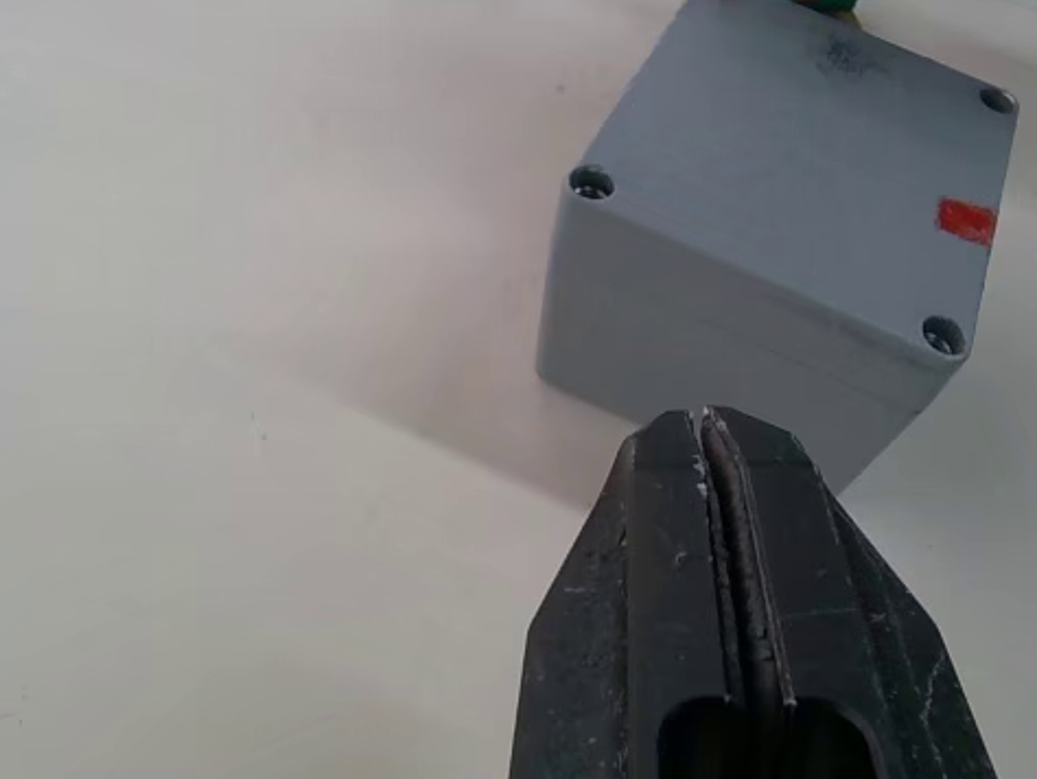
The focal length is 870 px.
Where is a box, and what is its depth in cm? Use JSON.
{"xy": [648, 307], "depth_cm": 15.2}
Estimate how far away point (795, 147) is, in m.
0.15
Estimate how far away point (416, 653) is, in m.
0.15
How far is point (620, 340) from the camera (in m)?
0.16
